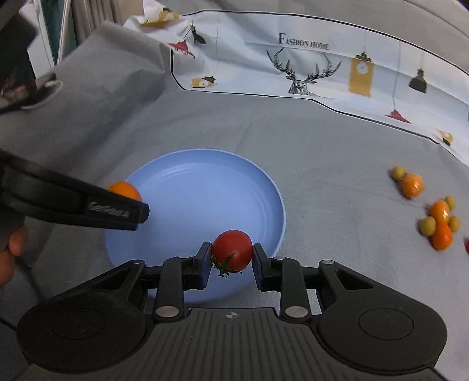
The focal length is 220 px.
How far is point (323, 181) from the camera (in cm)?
28.2
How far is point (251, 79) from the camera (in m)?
0.50
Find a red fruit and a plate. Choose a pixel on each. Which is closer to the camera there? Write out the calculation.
Red fruit: at (233, 243), depth ~ 12.3 cm
Plate: at (199, 195), depth ~ 26.2 cm
Depths: 12.3 < 26.2
Closer to the camera: red fruit
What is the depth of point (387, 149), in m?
0.32
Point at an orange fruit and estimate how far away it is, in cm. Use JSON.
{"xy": [412, 185], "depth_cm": 24.4}
